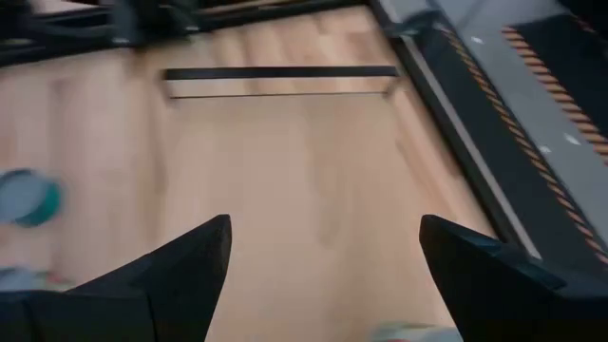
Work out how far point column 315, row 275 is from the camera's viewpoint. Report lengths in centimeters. Around 22.2 centimetres
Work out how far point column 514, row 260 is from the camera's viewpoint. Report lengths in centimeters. Around 7.1 centimetres
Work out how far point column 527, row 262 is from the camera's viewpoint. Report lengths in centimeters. Around 7.0 centimetres
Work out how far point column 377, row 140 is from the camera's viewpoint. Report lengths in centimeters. Around 27.1 centimetres
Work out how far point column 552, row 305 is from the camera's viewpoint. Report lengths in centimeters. Around 5.8 centimetres
